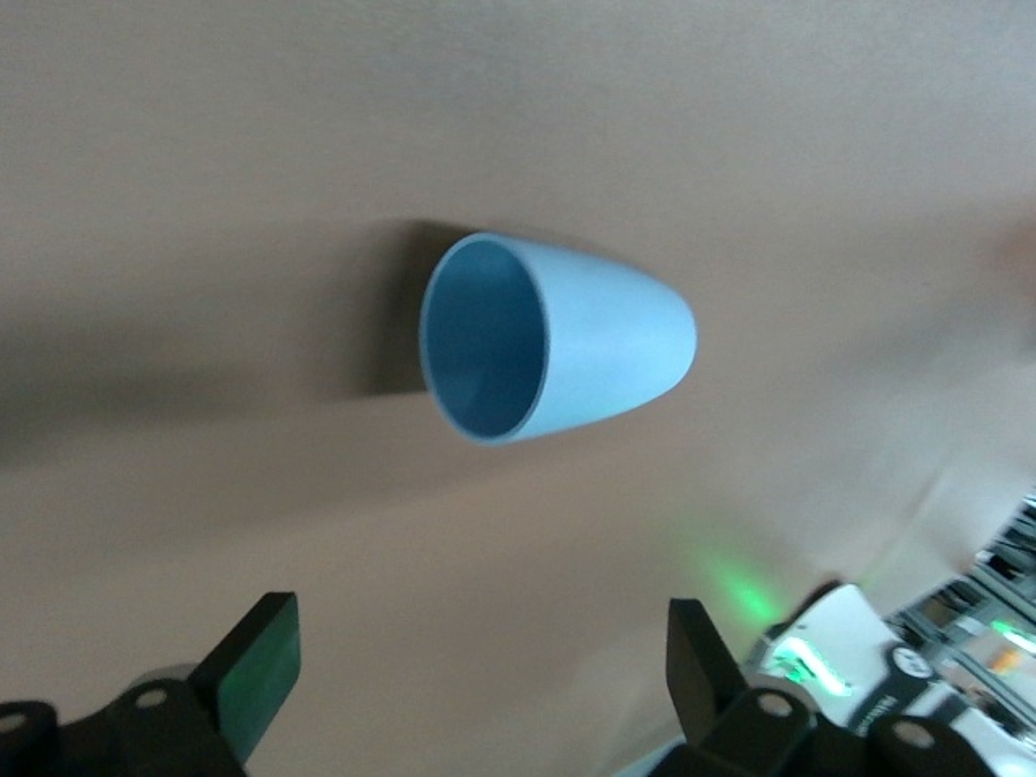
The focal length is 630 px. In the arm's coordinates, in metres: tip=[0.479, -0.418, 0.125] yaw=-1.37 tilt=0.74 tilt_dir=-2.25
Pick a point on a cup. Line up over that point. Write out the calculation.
Cup: at (565, 334)
Spot straight below the gripper: (334, 387)
Offset right in the picture ~ 0.068 m
Offset up in the picture ~ 0.037 m
Picture right, in the arm's axes = (cos(yaw), sin(yaw)) = (cos(-1.37), sin(-1.37)) = (0.199, -0.980)
Picture up, in the arm's axes = (-sin(yaw), cos(yaw)) = (0.980, 0.199)
Move = offset right * picture right + offset up * picture up = 0.068 * (0.199, -0.980) + 0.037 * (0.980, 0.199) = (0.050, -0.059) m
New position = tip + move = (0.479, -0.418) + (0.050, -0.059) = (0.529, -0.477) m
Distance to move = sqrt(0.050**2 + (-0.059)**2) = 0.077 m
Lined up to begin with (within 0.02 m)? 0.077 >= 0.02, so no
